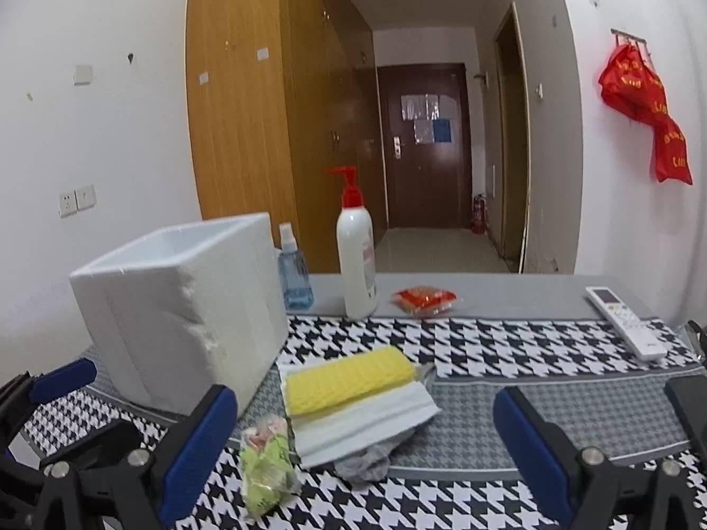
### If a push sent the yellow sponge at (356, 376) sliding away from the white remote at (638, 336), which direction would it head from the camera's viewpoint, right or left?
left

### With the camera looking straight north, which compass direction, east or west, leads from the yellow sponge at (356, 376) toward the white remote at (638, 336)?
east

